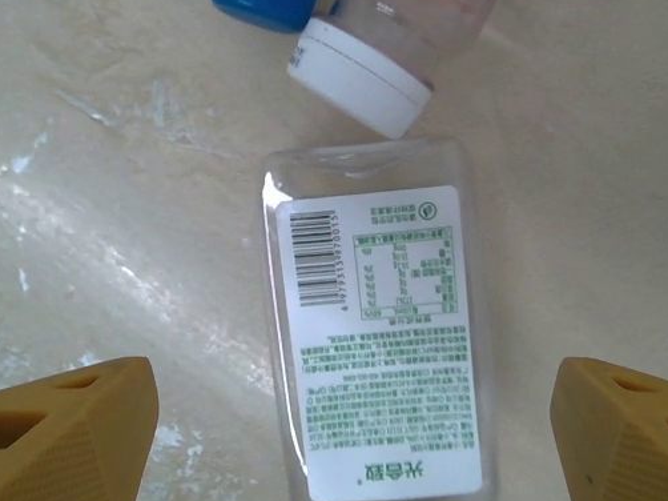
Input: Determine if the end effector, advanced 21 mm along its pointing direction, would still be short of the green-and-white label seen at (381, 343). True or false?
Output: True
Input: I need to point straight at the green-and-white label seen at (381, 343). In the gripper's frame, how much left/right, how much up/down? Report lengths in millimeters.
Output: Right 8 mm, down 36 mm
